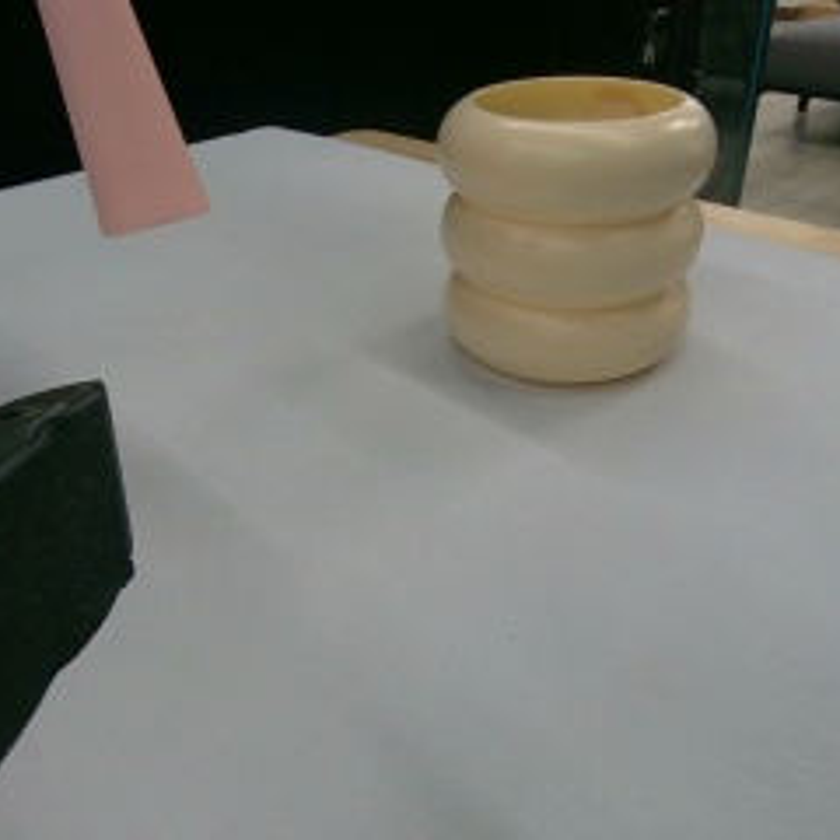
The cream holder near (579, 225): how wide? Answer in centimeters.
9.7
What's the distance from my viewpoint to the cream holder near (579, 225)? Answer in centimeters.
26.5
